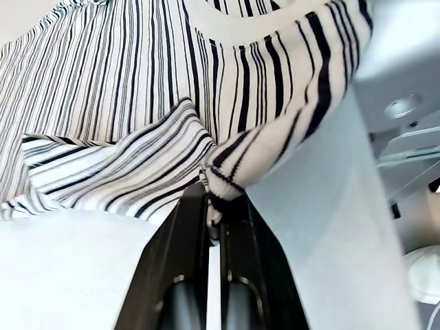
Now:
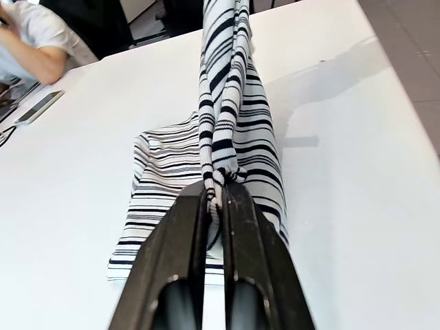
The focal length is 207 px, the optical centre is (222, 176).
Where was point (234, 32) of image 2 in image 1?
moved
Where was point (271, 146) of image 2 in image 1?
moved
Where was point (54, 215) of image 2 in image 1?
out of view
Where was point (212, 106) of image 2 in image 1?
moved
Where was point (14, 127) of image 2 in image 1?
out of view
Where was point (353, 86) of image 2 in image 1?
out of view
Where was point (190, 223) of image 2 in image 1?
on the gripper
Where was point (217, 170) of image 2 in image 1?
moved
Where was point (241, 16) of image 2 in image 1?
moved
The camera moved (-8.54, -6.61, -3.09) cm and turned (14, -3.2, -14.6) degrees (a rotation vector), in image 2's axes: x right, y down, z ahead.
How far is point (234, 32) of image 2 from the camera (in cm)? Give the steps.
Same point in image 1: it moved, so can't triangulate
Estimated depth ~ 11.1 cm
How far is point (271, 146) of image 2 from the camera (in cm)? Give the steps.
Same point in image 1: it moved, so can't triangulate
Estimated depth ~ 15.3 cm
